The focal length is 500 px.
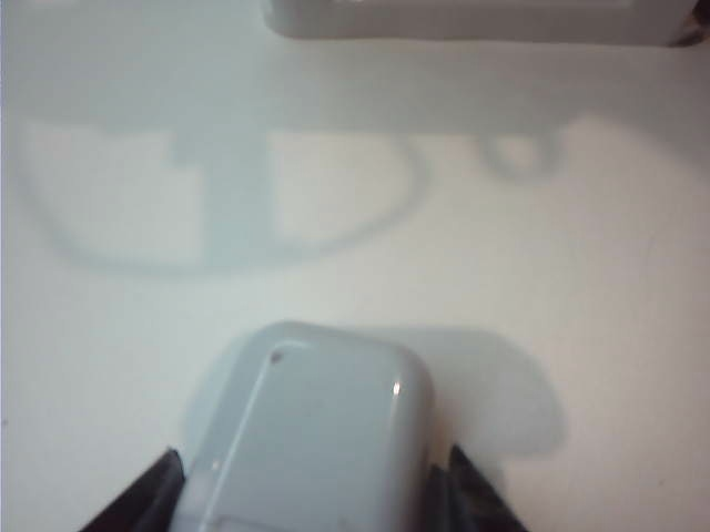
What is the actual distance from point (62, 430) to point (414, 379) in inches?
3.16

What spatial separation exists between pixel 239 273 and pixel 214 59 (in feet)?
0.299

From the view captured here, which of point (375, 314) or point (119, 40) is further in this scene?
point (119, 40)

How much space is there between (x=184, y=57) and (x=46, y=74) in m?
0.049

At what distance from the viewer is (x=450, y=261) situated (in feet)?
0.445

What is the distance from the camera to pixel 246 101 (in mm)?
170

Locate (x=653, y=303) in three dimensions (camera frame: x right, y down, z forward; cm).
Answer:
(7.3, 0.9, 12.8)

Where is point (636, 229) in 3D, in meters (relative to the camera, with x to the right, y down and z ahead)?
(0.075, -0.010, 0.140)

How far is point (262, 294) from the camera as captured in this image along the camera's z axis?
0.430 ft

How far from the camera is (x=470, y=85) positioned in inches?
6.77

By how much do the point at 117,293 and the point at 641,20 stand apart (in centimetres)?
18.7

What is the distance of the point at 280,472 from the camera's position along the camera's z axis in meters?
0.088

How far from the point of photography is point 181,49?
184mm

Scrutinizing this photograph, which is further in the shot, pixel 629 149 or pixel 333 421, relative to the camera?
pixel 629 149

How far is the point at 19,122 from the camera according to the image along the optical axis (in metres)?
0.166

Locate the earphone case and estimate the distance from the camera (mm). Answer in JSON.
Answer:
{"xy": [316, 428], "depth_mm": 92}

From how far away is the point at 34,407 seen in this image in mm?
117

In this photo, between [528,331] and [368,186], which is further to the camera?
[368,186]
